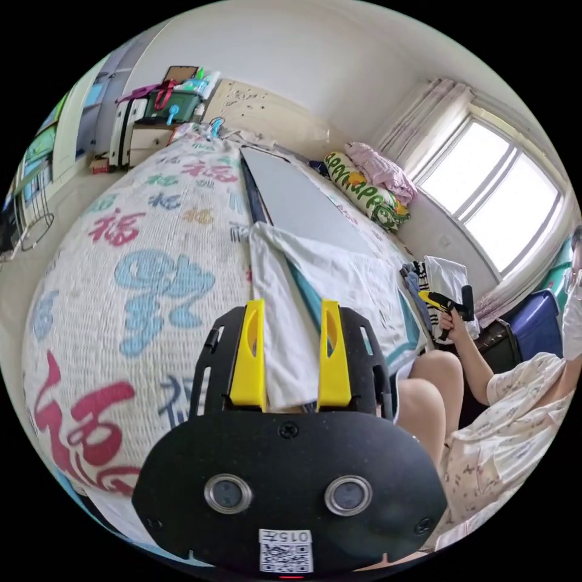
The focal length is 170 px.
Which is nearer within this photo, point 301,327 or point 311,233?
point 301,327

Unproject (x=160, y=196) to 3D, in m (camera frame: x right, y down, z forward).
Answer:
(-0.427, -0.326, 0.393)

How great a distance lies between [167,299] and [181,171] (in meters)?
0.69

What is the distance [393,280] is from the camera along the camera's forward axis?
2.420ft

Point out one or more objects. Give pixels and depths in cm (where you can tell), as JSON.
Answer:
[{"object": "grey board", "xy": [291, 200], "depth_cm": 74.3}, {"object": "bedspread", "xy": [139, 254]}, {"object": "white shirt", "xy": [321, 291], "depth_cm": 45.1}]

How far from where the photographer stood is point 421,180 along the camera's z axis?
1.80 metres

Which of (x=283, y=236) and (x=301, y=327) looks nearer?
(x=301, y=327)

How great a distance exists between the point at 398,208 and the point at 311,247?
1.89 metres

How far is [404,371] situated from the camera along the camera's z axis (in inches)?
15.78

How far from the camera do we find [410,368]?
43.1 centimetres

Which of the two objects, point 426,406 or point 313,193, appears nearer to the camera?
point 426,406

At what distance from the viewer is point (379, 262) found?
0.78 m

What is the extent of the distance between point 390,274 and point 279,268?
24.33 inches

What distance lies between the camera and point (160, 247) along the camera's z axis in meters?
0.31

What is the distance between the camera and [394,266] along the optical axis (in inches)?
40.75

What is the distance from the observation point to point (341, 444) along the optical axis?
1.61 inches

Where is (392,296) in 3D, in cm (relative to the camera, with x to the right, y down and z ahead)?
(44.0, -0.4, 67.4)

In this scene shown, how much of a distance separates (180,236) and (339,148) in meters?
3.09
